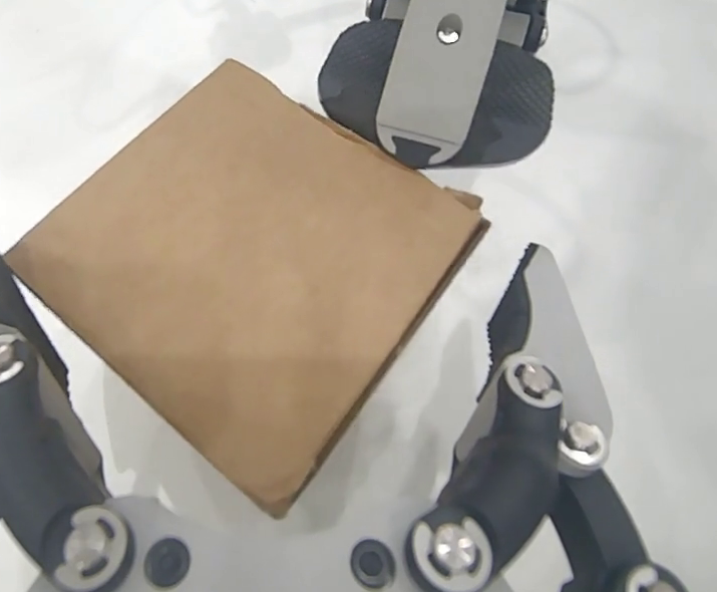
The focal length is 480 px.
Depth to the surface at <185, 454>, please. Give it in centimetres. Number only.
16.4
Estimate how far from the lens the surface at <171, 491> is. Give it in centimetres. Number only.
15.9
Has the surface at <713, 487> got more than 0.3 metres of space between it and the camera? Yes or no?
No.
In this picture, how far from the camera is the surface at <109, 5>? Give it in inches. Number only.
8.8
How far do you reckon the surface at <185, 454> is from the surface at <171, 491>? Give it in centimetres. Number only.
1.2
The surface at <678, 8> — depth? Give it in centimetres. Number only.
28.4
